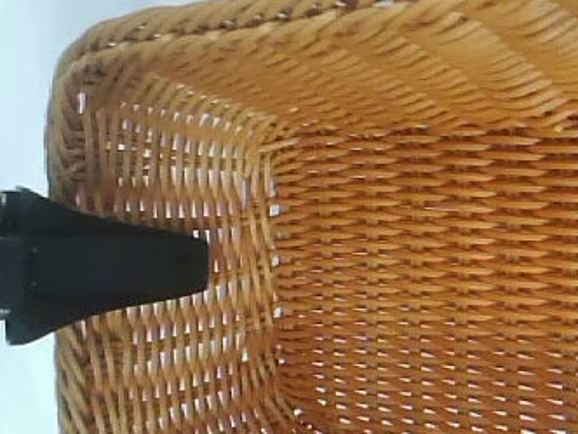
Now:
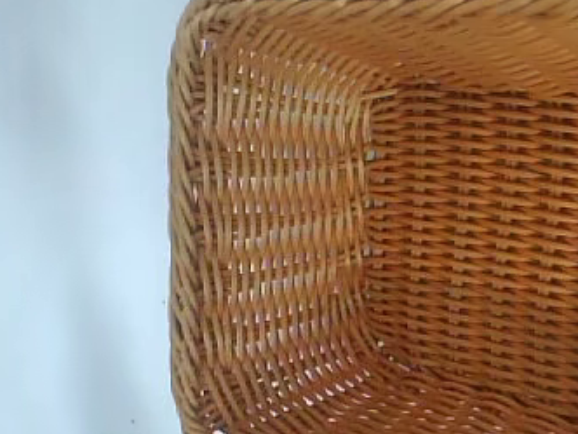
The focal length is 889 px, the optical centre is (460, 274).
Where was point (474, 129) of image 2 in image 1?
[378, 172]
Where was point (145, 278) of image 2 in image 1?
hidden
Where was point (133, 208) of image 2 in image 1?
hidden
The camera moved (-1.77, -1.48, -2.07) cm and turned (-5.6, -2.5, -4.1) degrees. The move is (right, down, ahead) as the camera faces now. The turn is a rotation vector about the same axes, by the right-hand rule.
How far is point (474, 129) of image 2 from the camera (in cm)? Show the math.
In image 1: (378, 172)
Lens distortion: small
With the camera's turn undone = (378, 172) rotated by (5.6, 2.5, 4.1) degrees = (427, 79)
Shift in y = 79 − 129 = -50 px
Pixels from centre = 79 − 274 = -195 px
Depth = (focal length × move down − pixels from centre × move ahead) ÷ shift = (889 × (-1.48) − (-195) × (-2.07)) ÷ (-50) = (-1315.72 − 403.65) ÷ (-50) = -1719.37 ÷ (-50) = 34.4 cm
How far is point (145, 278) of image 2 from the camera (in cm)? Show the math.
In image 1: hidden, so can't triangulate
Estimated depth ≈ 50.7 cm
